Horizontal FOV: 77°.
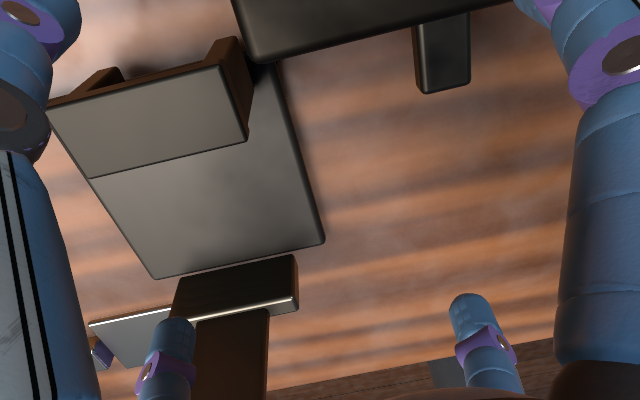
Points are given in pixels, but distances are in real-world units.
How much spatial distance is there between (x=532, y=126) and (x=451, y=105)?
6.1 cm

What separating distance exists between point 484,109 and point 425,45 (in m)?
0.104

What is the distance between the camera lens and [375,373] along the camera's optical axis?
6.011ft

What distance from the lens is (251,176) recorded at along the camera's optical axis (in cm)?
26.5

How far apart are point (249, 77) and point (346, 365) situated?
31.3 centimetres

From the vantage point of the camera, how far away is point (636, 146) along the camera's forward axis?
6.2 cm

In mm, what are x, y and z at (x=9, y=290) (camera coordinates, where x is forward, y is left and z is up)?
(54, 42, -12)

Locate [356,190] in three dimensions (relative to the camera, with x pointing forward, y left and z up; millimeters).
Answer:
(292, -26, 7)

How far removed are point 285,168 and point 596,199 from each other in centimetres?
21.2

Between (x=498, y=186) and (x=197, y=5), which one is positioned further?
(x=498, y=186)

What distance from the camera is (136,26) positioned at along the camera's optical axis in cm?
22.0

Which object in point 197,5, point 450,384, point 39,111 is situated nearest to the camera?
point 39,111

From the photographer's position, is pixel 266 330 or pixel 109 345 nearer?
pixel 266 330

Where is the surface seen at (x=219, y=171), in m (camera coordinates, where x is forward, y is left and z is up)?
(0.262, 0.065, 0.018)

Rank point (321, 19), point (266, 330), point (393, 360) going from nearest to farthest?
point (321, 19), point (266, 330), point (393, 360)

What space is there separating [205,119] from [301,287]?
20.4 cm

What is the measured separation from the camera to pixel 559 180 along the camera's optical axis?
0.298 metres

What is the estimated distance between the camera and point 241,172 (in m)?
0.263

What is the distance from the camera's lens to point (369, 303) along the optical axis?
363mm

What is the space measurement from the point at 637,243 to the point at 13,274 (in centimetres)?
8.5

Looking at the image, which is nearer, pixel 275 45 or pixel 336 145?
pixel 275 45

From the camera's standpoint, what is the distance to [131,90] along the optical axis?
168 millimetres

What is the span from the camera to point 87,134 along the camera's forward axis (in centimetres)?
17.8
